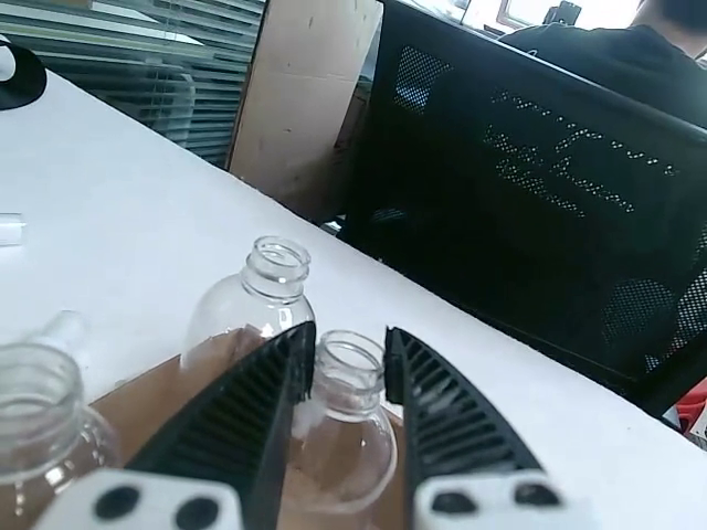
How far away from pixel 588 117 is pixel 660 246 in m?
0.146

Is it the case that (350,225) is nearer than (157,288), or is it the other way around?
(157,288)

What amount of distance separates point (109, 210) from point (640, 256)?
1.556 ft

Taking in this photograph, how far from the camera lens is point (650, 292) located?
51.2 cm

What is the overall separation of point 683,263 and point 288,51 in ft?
3.196

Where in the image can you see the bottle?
[344, 432]

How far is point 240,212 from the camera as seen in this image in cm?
41.9

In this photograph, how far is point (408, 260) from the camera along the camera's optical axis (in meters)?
0.607

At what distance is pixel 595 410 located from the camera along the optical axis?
0.366 meters

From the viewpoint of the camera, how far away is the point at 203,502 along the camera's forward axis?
75 mm

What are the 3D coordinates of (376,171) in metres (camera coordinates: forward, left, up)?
(0.577, -0.015, 0.109)

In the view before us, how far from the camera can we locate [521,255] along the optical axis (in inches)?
21.21

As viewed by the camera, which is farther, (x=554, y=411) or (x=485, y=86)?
(x=485, y=86)

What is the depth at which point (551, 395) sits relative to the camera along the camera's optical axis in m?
0.362

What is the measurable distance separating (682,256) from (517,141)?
0.631ft

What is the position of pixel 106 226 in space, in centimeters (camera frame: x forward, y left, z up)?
(33.0, 16.9, 2.5)

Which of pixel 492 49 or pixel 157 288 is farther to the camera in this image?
pixel 492 49

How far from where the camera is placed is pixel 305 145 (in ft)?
4.696
